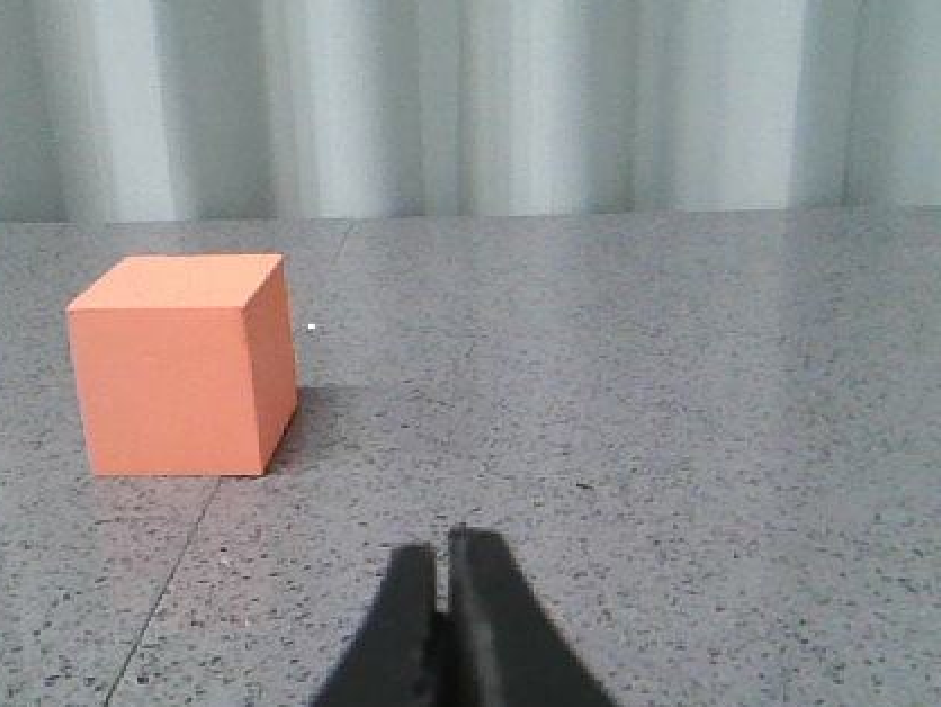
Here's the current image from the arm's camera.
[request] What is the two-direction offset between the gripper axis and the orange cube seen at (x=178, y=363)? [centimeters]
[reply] Go 8.8 centimeters left and 7.4 centimeters down.
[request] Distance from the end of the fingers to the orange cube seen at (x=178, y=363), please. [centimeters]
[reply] 26.8 centimeters from the fingertips.
